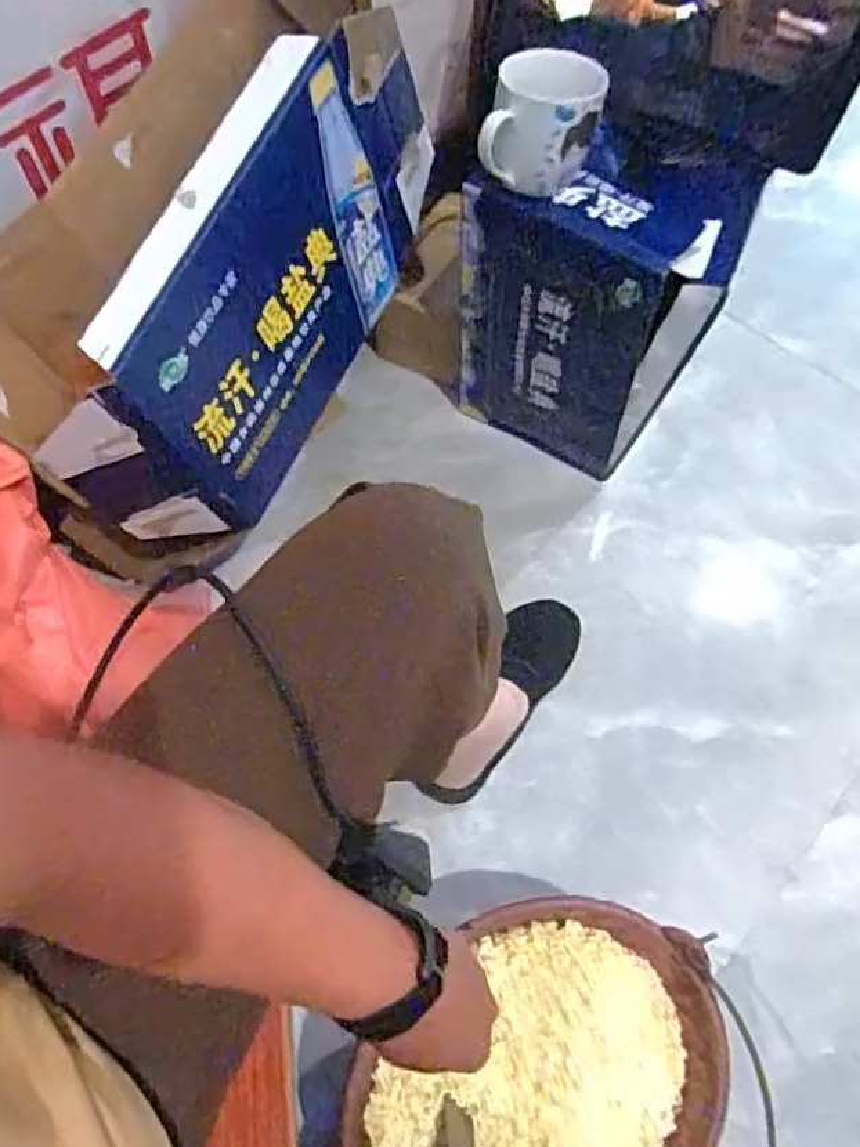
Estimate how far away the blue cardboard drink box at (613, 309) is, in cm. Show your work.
Edge pixels: (613, 139), (613, 473)
Physical span: about 34.0 cm
Span in the image = 473 - 139 = 334 px
Focal length: about 820 px
Distance = focal length * physical span / span in the image = 820 * 34.0 / 334 = 83.5 cm
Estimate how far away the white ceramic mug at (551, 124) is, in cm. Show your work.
Edge pixels: (562, 49), (519, 194)
Physical span: about 12.3 cm
Span in the image = sqrt((562 - 519)^2 + (194 - 49)^2) = 151 px
Distance = focal length * physical span / span in the image = 820 * 12.3 / 151 = 66.8 cm
